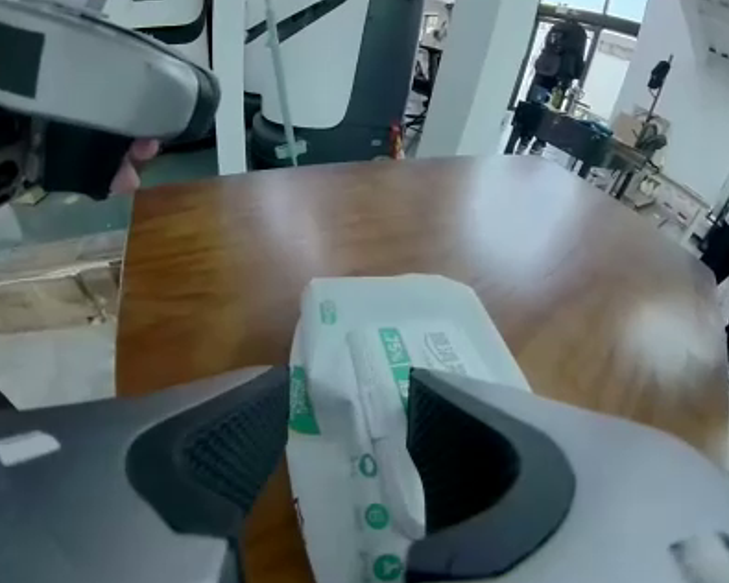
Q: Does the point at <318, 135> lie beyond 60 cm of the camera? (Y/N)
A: Y
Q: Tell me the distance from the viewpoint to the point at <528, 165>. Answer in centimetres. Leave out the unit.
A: 59.3
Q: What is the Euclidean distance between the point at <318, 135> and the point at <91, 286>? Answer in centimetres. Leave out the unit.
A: 107.3
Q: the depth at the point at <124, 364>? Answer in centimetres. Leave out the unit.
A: 14.9
